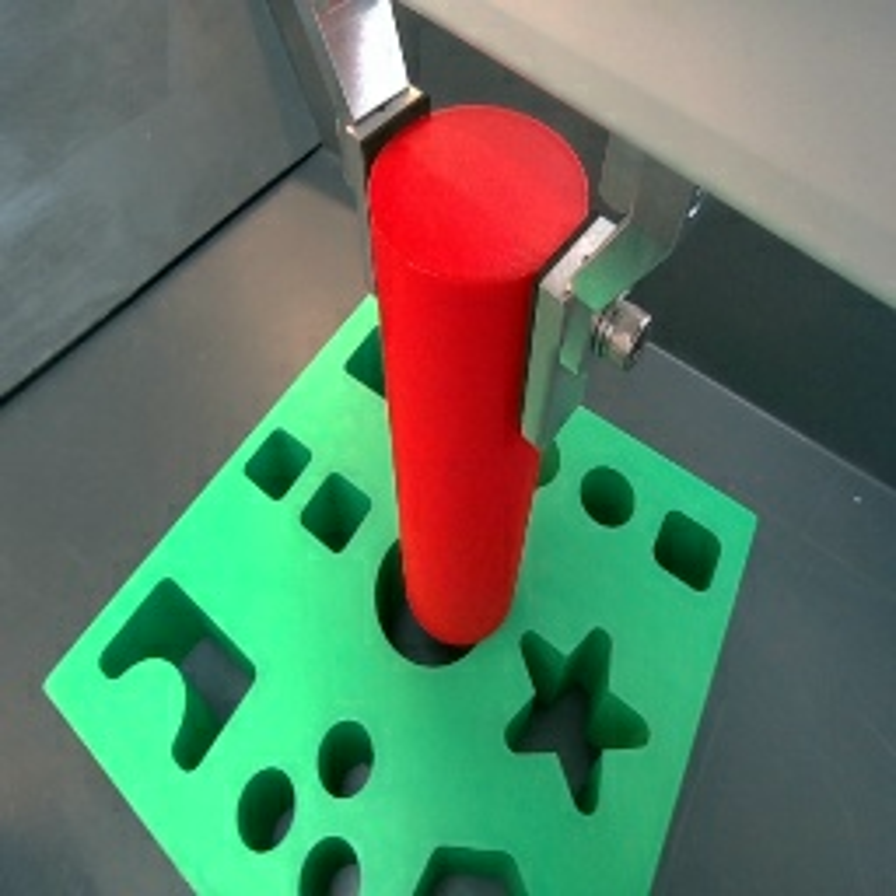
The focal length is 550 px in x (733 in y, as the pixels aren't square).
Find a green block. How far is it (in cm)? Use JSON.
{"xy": [274, 687], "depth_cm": 22.2}
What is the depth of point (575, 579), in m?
0.242
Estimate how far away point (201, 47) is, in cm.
44.6
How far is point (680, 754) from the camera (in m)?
0.207
